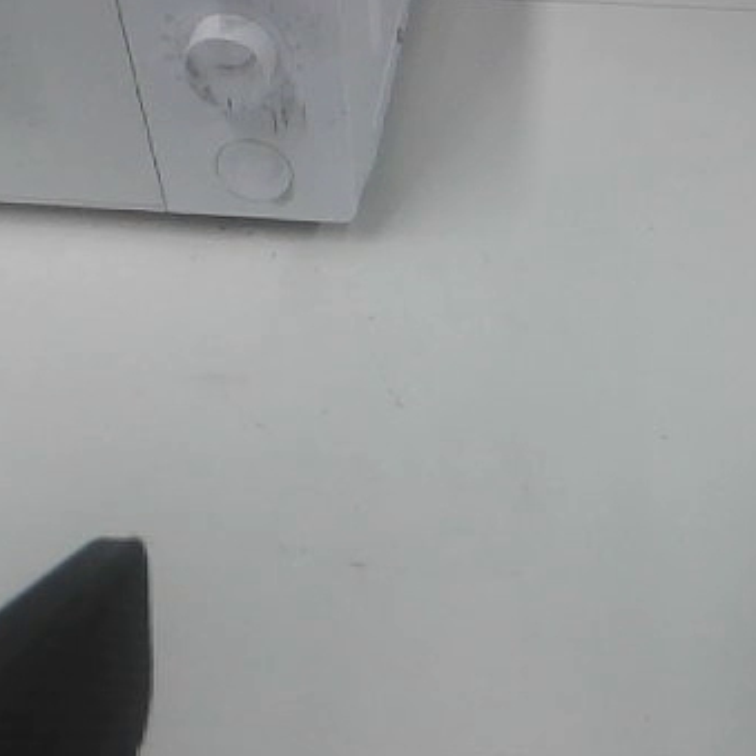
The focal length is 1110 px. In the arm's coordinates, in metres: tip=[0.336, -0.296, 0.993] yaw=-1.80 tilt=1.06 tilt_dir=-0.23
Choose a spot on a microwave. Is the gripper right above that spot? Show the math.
Microwave: pixel (126, 23)
Where the gripper would land: below the image
Offset right in the image ≈ -0.138 m
Offset up in the image ≈ 0.344 m
Image right, in the arm's axes = (cos(yaw), sin(yaw)) = (cos(-1.80), sin(-1.80)) = (-0.227, -0.974)
Image up, in the arm's axes = (-sin(yaw), cos(yaw)) = (0.974, -0.227)
Move = offset right × image right + offset up × image up = -0.138 × (-0.227, -0.974) + 0.344 × (0.974, -0.227) = (0.366, 0.056) m
Goal = tip + move = (0.336, -0.296) + (0.366, 0.056) = (0.702, -0.240) m
Distance to move = √(0.366² + 0.056²) = 0.370 m
Lined up (within 0.02 m)? 0.370 ≥ 0.02, so no
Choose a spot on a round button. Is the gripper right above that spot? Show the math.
Round button: pixel (255, 170)
Where the gripper would land: below the image
Offset right in the image ≈ -0.093 m
Offset up in the image ≈ 0.335 m
Image right, in the arm's axes = (cos(yaw), sin(yaw)) = (cos(-1.80), sin(-1.80)) = (-0.227, -0.974)
Image up, in the arm's axes = (-sin(yaw), cos(yaw)) = (0.974, -0.227)
Move = offset right × image right + offset up × image up = -0.093 × (-0.227, -0.974) + 0.335 × (0.974, -0.227) = (0.347, 0.015) m
Goal = tip + move = (0.336, -0.296) + (0.347, 0.015) = (0.683, -0.281) m
Distance to move = √(0.347² + 0.015²) = 0.347 m
Lined up (within 0.02 m)? 0.347 ≥ 0.02, so no
